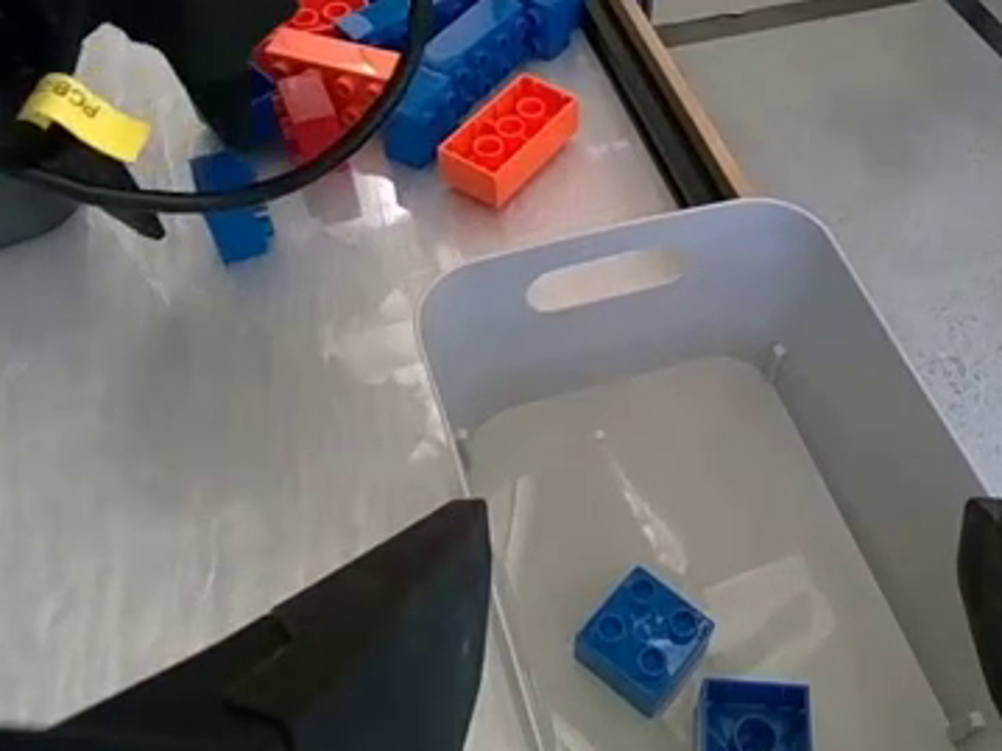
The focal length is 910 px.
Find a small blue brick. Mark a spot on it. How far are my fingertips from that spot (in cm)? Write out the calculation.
Where the fingertips would meet: pixel (719, 550), depth ≈ 10.9 cm
Small blue brick: pixel (646, 635), depth ≈ 27.9 cm
Ahead = object depth - fingertip depth = 27.9 - 10.9 = 17.0 cm
Right of the fingertips ≈ -0.6 cm
Down from the fingertips ≈ 5.5 cm
Straight-line distance = √(ahead² + right² + down²) = √(17.0² + (-0.6)² + 5.5²) = 17.9 cm
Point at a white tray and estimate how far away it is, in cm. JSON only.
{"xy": [690, 411], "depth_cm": 34.6}
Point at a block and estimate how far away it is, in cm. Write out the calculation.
Position in the image: (752, 735)
Opposite edges: (696, 745), (810, 745)
Size in pixels = 810 - 696 = 114 px
Physical size ≈ 3.3 cm
Depth = focal length × physical size / size in pixels = 910 × 3.3 / 114 = 26.3 cm
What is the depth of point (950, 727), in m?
0.283
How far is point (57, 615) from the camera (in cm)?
29.7
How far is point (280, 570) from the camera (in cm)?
30.9
